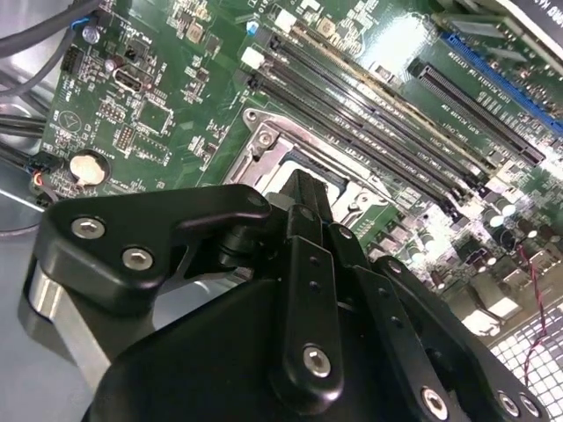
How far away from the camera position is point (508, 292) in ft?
0.746

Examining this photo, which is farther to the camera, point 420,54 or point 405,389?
point 420,54

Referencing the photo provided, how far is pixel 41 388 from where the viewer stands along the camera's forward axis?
15.3 centimetres

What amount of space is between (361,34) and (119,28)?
0.397 ft

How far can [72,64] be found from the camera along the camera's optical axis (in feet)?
0.583

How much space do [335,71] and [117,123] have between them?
0.125m

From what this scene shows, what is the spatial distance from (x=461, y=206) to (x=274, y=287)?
0.534 feet

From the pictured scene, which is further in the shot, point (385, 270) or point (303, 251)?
point (385, 270)

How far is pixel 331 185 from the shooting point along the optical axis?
0.206 metres

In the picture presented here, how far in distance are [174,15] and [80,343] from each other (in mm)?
159

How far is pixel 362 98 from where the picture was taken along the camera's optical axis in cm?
18.5

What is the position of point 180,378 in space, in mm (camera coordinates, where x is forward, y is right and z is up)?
(57, -16, -28)

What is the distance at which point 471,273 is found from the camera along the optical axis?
0.249 meters

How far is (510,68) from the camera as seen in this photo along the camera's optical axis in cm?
14.2

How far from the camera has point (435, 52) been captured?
0.174m

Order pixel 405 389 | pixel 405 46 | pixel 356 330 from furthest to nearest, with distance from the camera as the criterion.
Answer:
pixel 405 46 → pixel 356 330 → pixel 405 389

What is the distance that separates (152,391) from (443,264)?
236 millimetres

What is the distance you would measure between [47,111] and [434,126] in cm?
22.5

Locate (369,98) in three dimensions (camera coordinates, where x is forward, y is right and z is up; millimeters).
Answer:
(185, 48, 59)

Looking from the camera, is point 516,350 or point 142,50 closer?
point 142,50

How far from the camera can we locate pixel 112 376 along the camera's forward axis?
5.3 cm

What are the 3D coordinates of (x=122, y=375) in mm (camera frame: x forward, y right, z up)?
(53, -24, -26)

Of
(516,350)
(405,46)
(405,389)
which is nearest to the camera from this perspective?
(405,389)
